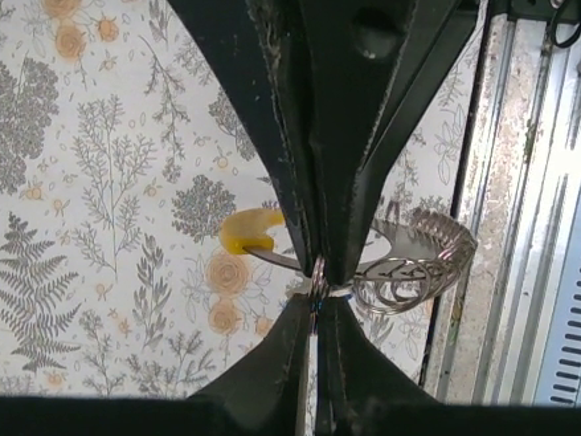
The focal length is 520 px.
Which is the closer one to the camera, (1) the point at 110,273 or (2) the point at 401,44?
(2) the point at 401,44

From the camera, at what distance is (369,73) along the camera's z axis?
0.275 feet

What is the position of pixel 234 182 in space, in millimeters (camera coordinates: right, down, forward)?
(-48, -31, 453)

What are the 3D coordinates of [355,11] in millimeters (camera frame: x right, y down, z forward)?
(9, -30, 75)

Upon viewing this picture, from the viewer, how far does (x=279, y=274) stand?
450 mm

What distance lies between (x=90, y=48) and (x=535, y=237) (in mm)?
416

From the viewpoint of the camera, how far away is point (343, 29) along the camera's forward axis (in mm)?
78

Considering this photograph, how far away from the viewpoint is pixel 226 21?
8.6 cm

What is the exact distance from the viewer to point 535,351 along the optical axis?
405 mm

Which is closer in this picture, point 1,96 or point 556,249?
point 556,249

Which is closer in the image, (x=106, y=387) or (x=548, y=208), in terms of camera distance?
(x=548, y=208)

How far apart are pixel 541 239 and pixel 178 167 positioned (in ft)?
1.028

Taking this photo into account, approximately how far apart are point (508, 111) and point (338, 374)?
36.9 cm

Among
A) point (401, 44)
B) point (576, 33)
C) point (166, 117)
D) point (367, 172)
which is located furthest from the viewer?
point (166, 117)

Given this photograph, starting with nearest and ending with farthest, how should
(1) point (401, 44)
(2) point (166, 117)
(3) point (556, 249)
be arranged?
(1) point (401, 44) < (3) point (556, 249) < (2) point (166, 117)

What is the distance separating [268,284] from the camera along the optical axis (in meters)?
0.453

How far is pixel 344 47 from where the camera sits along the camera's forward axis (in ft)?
0.266

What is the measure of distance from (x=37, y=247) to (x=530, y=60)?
46.7cm

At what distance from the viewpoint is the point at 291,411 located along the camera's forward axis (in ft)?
0.218

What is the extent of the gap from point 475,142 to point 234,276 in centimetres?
23.4

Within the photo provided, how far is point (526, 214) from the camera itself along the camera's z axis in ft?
1.310

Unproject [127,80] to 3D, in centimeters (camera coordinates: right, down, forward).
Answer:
(-14.3, -12.1, 46.9)

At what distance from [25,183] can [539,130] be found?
1.506ft
